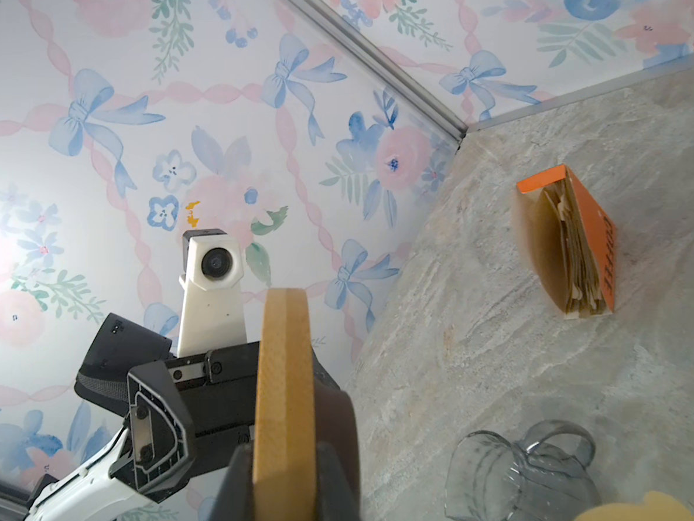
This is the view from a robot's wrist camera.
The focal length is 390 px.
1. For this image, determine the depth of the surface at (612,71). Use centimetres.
64.2 centimetres, roughly.
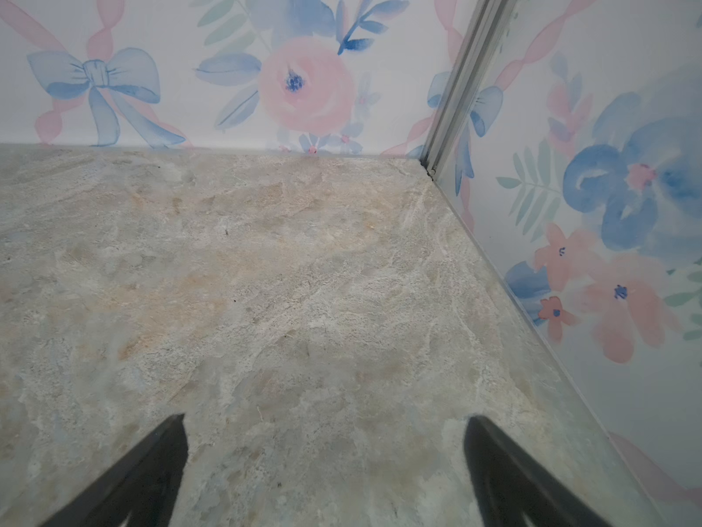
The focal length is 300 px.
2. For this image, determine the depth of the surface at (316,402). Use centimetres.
23.5 centimetres, roughly.
